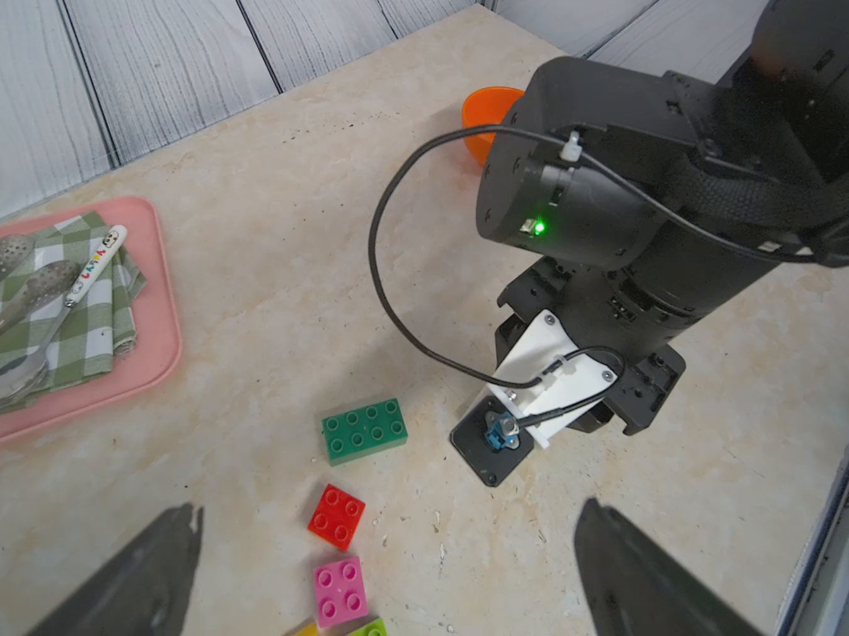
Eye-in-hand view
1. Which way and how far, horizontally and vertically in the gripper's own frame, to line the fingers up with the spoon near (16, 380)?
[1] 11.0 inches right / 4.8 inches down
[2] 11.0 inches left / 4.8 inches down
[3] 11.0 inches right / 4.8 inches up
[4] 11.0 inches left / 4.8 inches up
[2] 11.0 inches left / 4.8 inches down
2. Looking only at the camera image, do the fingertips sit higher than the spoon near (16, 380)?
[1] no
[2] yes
[1] no
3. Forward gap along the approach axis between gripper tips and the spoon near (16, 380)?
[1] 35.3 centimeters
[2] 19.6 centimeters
[2] 19.6 centimeters
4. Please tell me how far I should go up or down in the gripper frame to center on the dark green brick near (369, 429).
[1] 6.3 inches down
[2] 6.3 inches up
[1] 6.3 inches down
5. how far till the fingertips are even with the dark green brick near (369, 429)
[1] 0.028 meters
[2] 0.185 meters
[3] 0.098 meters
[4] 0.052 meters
[2] 0.185 meters
